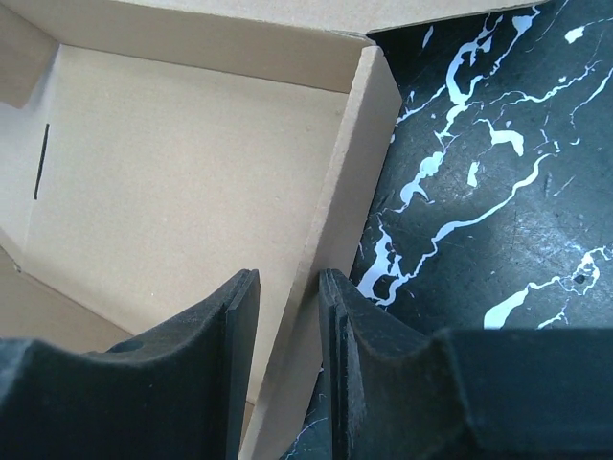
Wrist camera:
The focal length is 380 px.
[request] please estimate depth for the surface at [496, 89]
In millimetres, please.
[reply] 167 millimetres.
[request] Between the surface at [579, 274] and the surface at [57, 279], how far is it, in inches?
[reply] 12.3 inches.
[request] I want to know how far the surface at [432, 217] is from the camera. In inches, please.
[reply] 7.1 inches.
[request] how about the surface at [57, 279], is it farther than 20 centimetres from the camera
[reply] Yes.
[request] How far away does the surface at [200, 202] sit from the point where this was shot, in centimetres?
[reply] 22.6 centimetres.
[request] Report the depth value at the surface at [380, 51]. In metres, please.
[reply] 0.131 metres.
